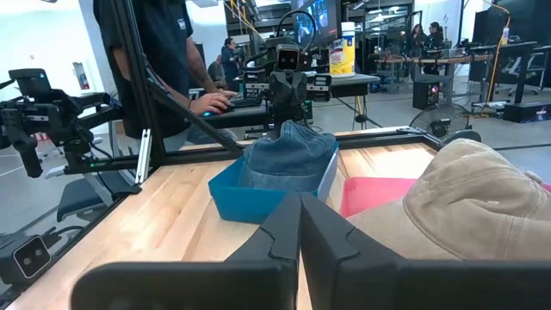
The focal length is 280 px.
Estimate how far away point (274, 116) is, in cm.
56.8
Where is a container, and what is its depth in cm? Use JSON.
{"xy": [343, 46], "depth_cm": 113.4}
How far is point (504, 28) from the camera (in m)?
3.607
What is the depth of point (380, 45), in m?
5.111
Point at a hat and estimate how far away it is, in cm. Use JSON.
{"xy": [471, 214], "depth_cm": 26.0}
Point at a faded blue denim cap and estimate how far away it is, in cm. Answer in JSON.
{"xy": [286, 163], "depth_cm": 48.7}
